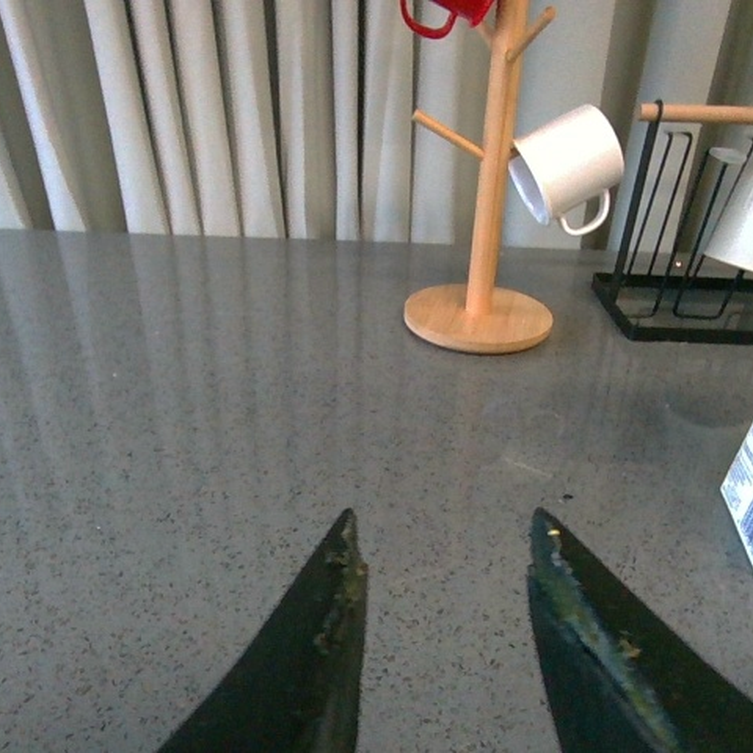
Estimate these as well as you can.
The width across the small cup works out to 8.1 centimetres.
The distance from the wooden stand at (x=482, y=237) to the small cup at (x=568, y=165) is 8.2 centimetres.
